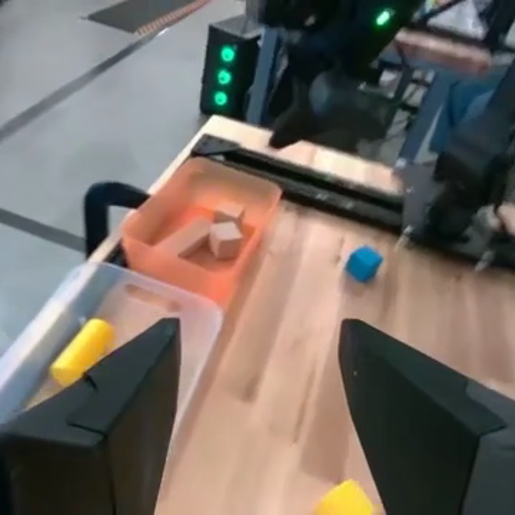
If this photo were flipped upside down, would the plain tan block at 186,241 appear above the yellow block at 85,351?
[1] no [2] yes
=> [1] no
If one person said the plain tan block at 186,241 is left of the yellow block at 85,351 and another said the yellow block at 85,351 is left of the plain tan block at 186,241, which claim would be wrong, the first claim or the second claim?
[1] the first claim [2] the second claim
=> [1] the first claim
Starting a slow upward pan at the bottom of the picture, which would a viewer see before the other: the tan cube at 225,231 or the yellow block at 85,351?
[1] the tan cube [2] the yellow block
=> [2] the yellow block
From the camera's viewpoint, would 'go left of the yellow block at 85,351' be a good hint for finding the plain tan block at 186,241?
[1] no [2] yes
=> [1] no
